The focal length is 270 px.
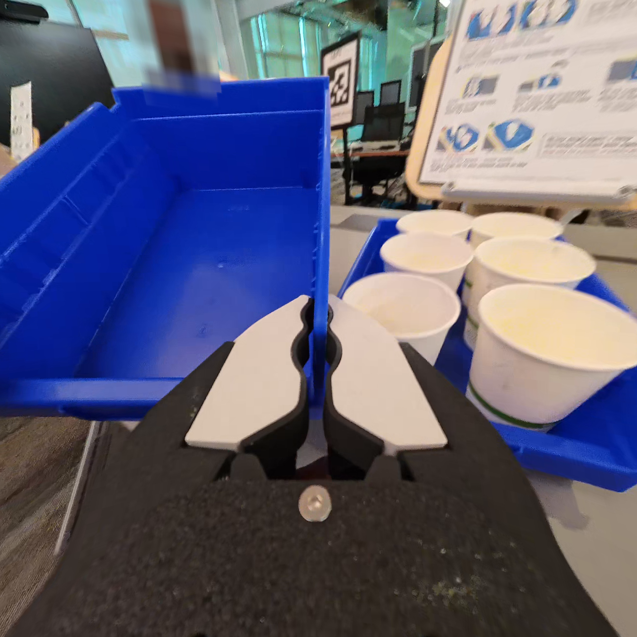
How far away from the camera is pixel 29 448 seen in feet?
3.550

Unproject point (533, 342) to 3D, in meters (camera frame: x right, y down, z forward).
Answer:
(0.152, 0.017, 0.189)

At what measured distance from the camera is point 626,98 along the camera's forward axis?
31.8 cm

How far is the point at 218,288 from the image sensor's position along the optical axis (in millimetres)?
245

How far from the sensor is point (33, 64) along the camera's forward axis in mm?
2472

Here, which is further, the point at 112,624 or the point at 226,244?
the point at 226,244

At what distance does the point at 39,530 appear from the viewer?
2.784 ft

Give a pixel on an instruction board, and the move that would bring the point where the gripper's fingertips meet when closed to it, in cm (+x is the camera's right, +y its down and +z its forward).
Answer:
(530,96), offset (28.5, -28.7, 21.4)

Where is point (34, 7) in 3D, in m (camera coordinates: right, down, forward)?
(-2.482, -2.716, 2.331)

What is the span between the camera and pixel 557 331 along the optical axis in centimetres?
18.8

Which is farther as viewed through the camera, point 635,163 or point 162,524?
point 635,163

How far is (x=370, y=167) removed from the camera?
2.462 m

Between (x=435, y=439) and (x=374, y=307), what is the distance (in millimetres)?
172

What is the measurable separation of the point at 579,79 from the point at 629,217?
3166 millimetres

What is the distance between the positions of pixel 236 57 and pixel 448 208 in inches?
222.58

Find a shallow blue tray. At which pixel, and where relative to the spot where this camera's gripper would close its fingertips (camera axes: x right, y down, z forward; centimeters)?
[586, 455], offset (16.6, 9.4, 2.2)

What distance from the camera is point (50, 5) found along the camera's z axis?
10.583ft

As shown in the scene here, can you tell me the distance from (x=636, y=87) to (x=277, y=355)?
53.0cm

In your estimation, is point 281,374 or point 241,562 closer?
point 241,562
